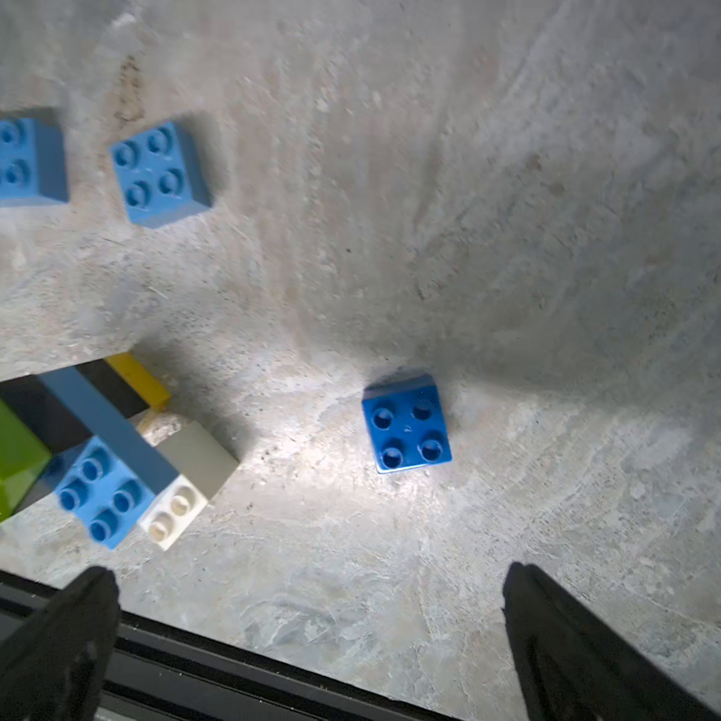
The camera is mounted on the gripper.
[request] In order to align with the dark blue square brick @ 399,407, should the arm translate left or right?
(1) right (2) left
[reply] (1)
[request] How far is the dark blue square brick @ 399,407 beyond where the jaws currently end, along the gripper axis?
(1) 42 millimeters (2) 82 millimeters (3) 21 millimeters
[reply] (2)
